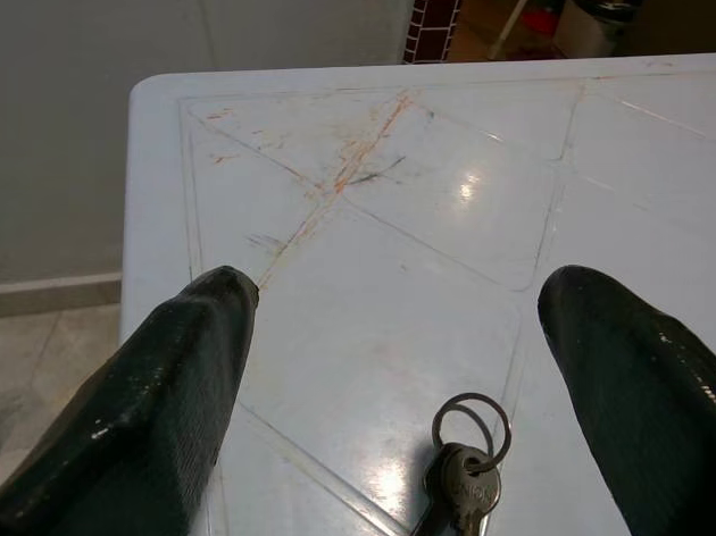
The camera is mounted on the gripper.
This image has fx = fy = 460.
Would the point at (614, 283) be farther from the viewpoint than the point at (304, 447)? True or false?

False.

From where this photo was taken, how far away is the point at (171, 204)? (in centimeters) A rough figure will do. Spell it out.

Twenty-three centimetres.

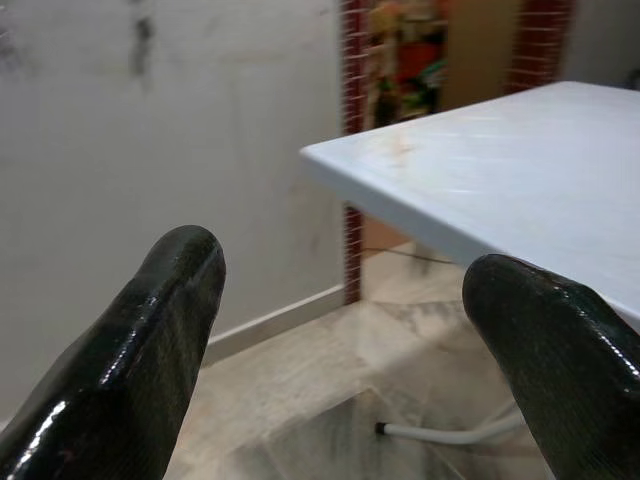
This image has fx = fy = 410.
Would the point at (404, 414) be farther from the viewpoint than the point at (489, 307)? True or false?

True.

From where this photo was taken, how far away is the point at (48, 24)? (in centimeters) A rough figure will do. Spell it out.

Seventy-six centimetres.

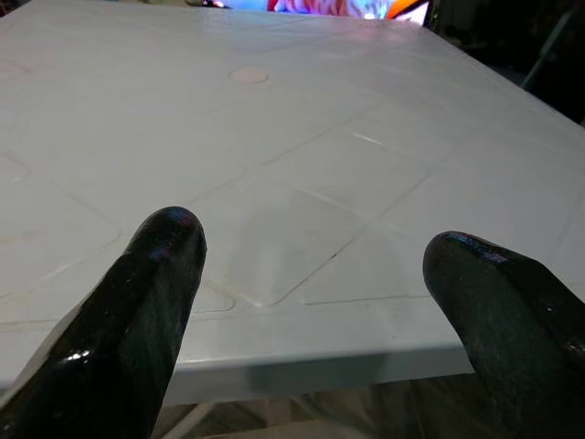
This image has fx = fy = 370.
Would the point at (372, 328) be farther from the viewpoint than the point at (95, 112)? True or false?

False.

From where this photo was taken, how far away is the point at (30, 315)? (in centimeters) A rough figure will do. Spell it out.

Twenty-two centimetres.

